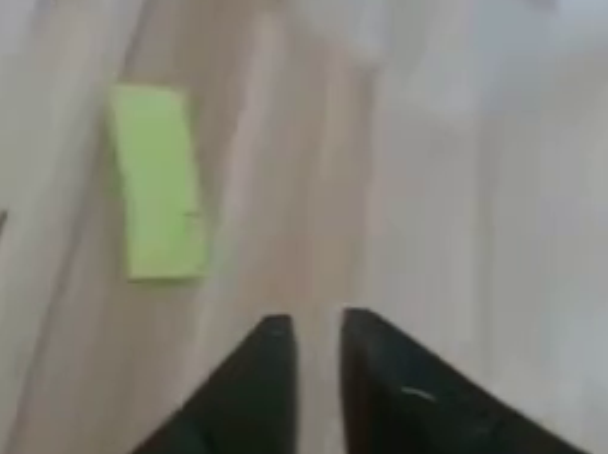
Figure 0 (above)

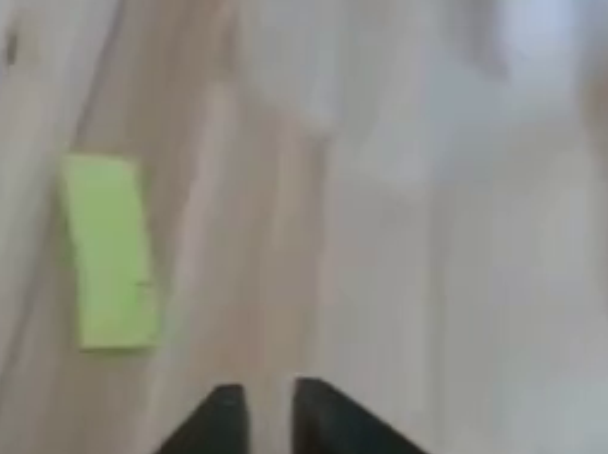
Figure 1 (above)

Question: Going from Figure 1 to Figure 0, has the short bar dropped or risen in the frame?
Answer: risen

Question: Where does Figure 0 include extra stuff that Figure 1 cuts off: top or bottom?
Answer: bottom

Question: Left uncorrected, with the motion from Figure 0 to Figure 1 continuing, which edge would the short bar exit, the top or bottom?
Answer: bottom

